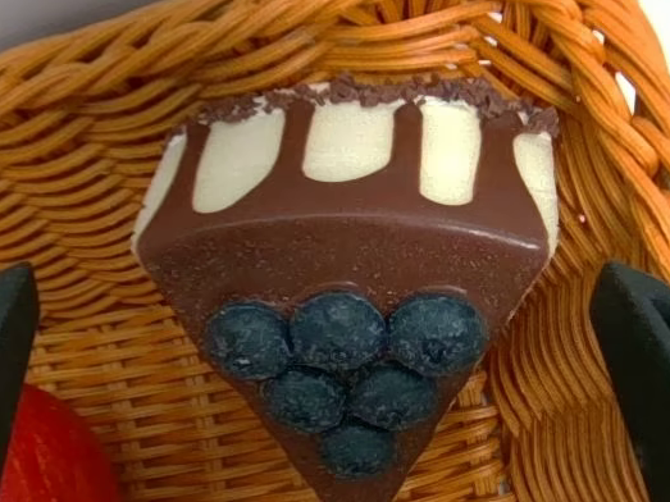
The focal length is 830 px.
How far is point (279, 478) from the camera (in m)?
0.22
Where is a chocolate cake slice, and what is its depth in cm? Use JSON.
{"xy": [343, 241], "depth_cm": 13.6}
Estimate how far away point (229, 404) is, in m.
0.23
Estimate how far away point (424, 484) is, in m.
0.21
